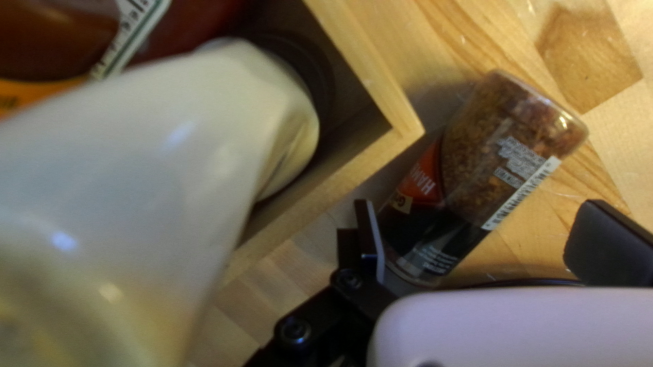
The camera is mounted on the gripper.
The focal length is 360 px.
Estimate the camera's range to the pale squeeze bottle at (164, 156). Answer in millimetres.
42 millimetres
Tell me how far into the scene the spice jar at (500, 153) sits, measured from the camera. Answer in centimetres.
13.0 centimetres
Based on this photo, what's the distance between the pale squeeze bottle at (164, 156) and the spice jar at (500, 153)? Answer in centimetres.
12.1 centimetres
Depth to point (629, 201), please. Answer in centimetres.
17.6 centimetres
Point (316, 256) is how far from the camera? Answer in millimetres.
210 millimetres
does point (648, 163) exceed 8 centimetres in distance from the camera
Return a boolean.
true
